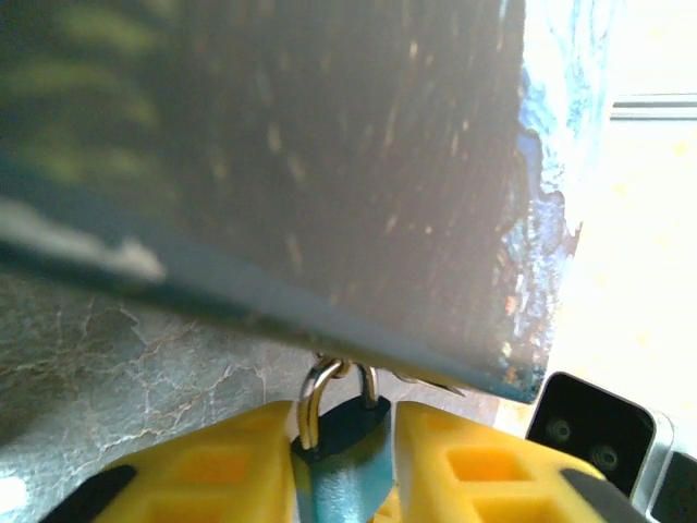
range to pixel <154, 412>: 106 millimeters
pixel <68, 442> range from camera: 90 millimeters
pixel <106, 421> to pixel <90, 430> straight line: 3 millimeters
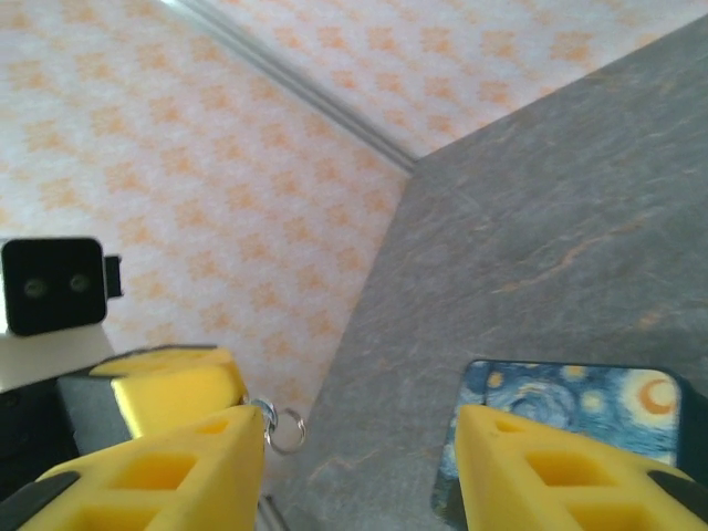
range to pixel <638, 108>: 457 millimeters
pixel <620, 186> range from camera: 429 millimeters
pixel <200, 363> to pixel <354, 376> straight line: 563 millimeters
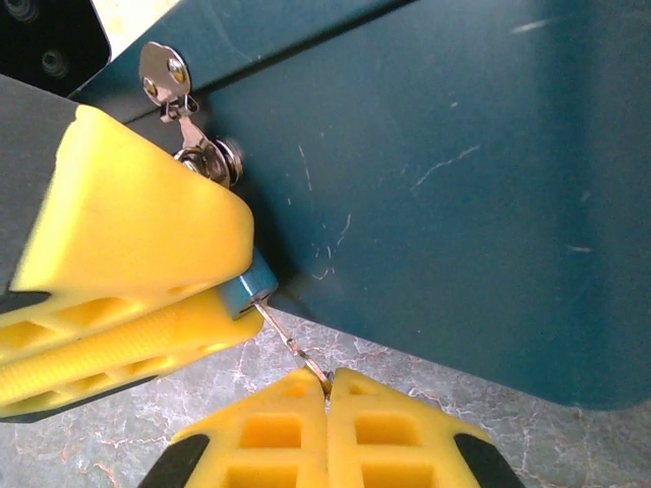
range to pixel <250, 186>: 91 millimeters
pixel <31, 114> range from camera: 67 millimeters
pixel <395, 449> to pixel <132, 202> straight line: 58 millimeters
